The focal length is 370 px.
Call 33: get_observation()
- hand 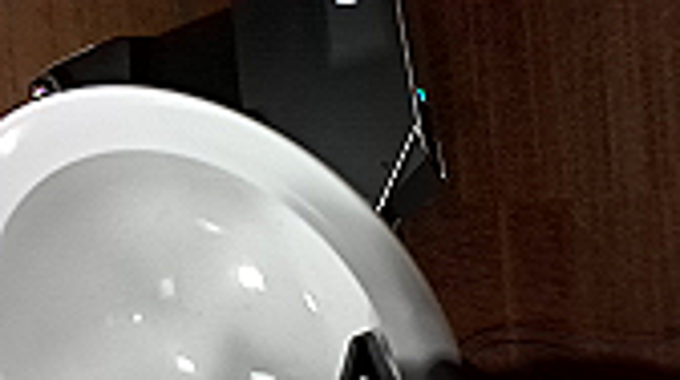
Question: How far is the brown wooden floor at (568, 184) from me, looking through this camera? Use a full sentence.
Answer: The brown wooden floor at (568, 184) sits 64.2 centimeters from the camera.

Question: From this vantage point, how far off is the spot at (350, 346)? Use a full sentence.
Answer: The camera is separated from the spot at (350, 346) by 11.0 centimeters.

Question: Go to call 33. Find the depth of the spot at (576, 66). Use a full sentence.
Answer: From where the picture was taken, the spot at (576, 66) is about 62.6 centimeters away.

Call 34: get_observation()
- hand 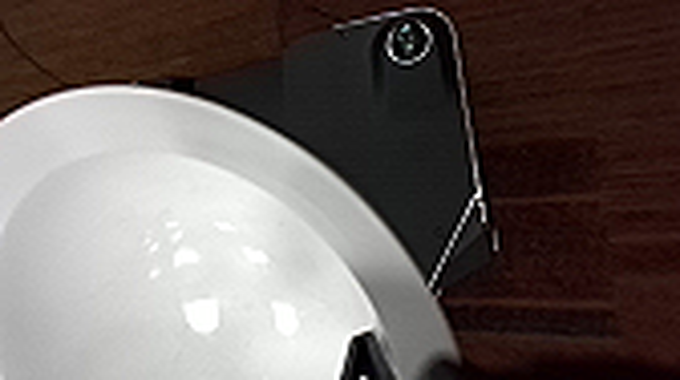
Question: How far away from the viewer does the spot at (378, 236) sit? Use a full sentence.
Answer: Along the camera's viewing axis, the spot at (378, 236) is 10.8 centimeters out.

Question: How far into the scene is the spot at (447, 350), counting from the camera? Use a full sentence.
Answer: The camera is separated from the spot at (447, 350) by 10.7 centimeters.

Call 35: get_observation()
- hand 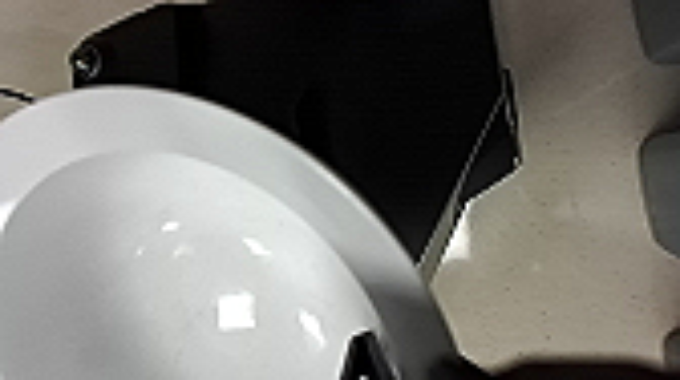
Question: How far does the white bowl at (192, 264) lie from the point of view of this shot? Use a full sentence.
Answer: The picture puts the white bowl at (192, 264) at a depth of 16.3 centimeters.

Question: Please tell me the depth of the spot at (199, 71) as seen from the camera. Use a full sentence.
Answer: The spot at (199, 71) sits 54.7 centimeters from the camera.

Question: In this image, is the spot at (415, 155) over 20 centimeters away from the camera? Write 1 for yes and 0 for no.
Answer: 1

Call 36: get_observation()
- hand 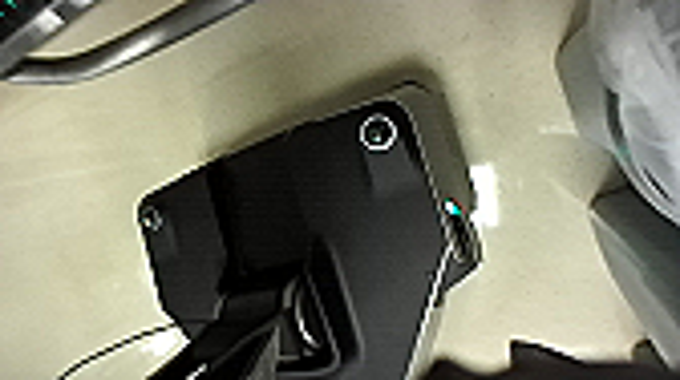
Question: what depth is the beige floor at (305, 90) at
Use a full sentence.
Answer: The beige floor at (305, 90) has a depth from the camera of 88.6 centimeters.

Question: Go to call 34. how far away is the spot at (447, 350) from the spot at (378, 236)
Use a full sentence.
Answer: The spot at (378, 236) and the spot at (447, 350) are 3.9 centimeters apart.

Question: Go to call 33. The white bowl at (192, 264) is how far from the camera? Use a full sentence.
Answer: Measured from the camera, the white bowl at (192, 264) is 17.3 centimeters away.

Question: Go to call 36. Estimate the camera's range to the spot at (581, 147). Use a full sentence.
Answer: From the lens, the spot at (581, 147) is about 69.1 centimeters away.

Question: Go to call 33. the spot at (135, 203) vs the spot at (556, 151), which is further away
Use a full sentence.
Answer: Of the spot at (135, 203) and the spot at (556, 151), the camera is farther from the spot at (556, 151).

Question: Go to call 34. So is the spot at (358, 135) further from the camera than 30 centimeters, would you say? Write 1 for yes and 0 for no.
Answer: 1

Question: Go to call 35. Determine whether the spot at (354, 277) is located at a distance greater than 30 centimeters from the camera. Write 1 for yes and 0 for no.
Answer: 0

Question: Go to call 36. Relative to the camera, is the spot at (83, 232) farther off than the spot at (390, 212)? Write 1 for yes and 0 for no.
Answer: 1

